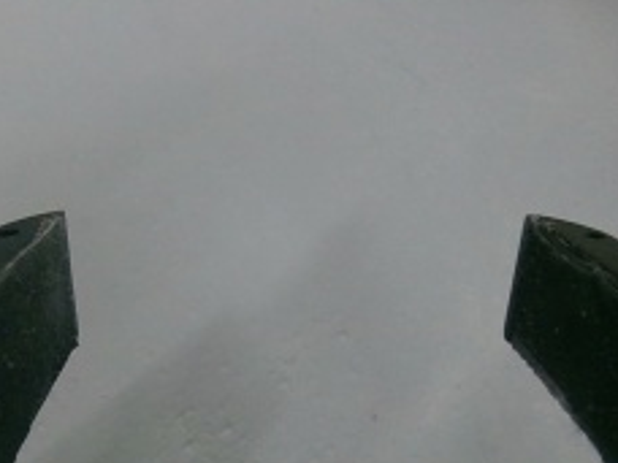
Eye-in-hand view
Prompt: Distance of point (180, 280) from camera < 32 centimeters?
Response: yes

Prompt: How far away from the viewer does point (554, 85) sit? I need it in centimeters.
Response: 20.2 centimeters

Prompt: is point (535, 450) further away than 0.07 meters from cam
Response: yes

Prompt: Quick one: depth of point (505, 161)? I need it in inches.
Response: 7.2 inches

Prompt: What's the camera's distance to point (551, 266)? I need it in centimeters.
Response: 9.4 centimeters

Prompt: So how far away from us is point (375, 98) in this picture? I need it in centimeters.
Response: 18.8 centimeters

